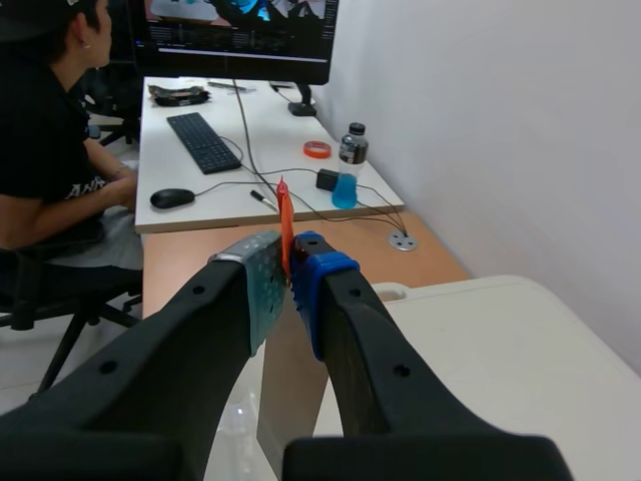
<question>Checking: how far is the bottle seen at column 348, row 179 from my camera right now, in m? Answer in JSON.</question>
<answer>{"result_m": 1.001}</answer>
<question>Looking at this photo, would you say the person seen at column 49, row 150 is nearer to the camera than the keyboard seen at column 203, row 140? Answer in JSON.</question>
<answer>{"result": true}</answer>
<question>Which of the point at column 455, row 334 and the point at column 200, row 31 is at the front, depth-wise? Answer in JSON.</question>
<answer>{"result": "point at column 455, row 334"}</answer>
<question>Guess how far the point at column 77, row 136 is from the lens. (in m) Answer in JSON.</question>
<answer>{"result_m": 0.901}</answer>
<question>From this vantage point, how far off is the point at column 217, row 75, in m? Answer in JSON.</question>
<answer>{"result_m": 1.193}</answer>
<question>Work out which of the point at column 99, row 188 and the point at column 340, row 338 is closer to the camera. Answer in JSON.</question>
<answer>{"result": "point at column 340, row 338"}</answer>
